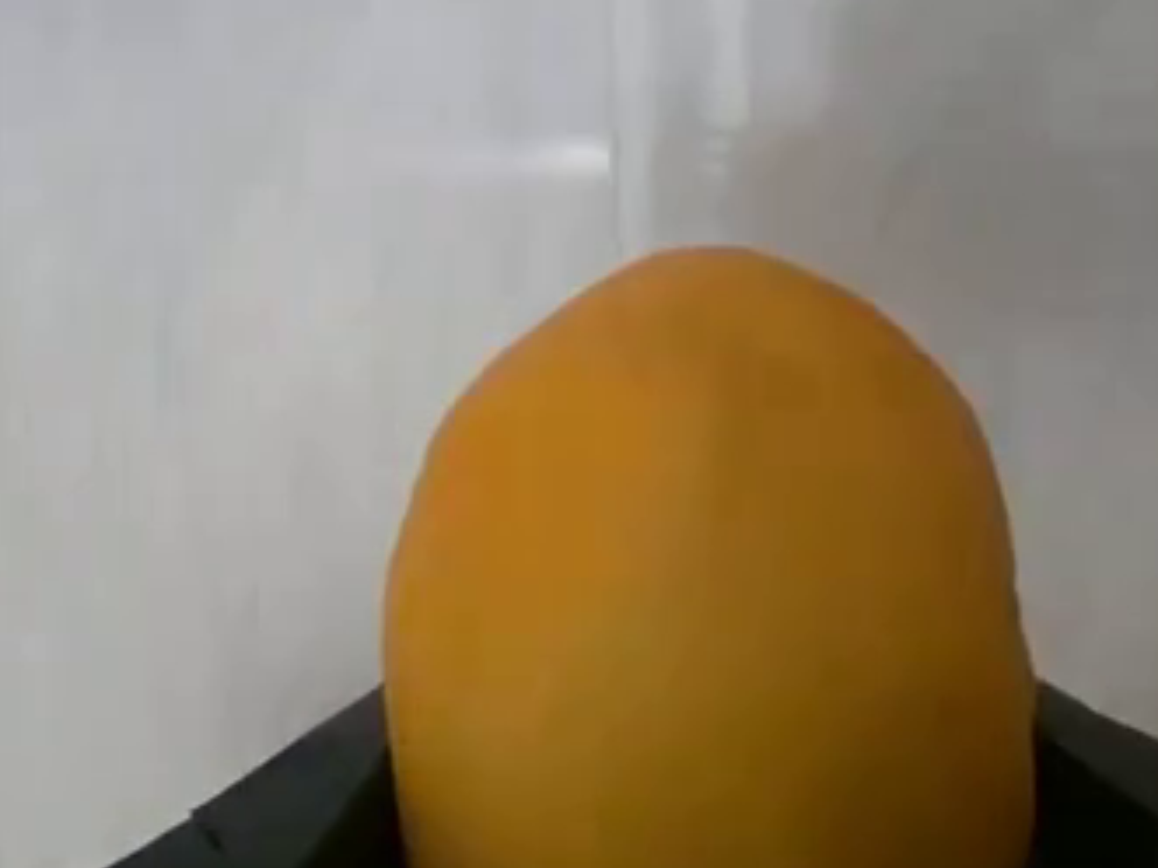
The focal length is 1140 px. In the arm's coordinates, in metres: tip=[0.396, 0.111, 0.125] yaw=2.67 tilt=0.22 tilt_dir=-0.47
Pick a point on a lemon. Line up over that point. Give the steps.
Lemon: at (708, 663)
Where the gripper would land: (709, 745)
Gap right in the image ≈ 0.003 m
Gap up in the image ≈ 0.022 m
Image right, in the arm's axes = (cos(yaw), sin(yaw)) = (cos(2.67), sin(2.67)) = (-0.891, 0.454)
Image up, in the arm's axes = (-sin(yaw), cos(yaw)) = (-0.454, -0.891)
Move = gap right × image right + gap up × image up = 0.003 × (-0.891, 0.454) + 0.022 × (-0.454, -0.891) = (-0.013, -0.018) m
Target = tip + move = (0.396, 0.111) + (-0.013, -0.018) = (0.383, 0.093) m
Length of the move = √((-0.013)² + (-0.018)²) = 0.022 m
Already lined up (within 0.02 m)? 0.022 ≥ 0.02, so no
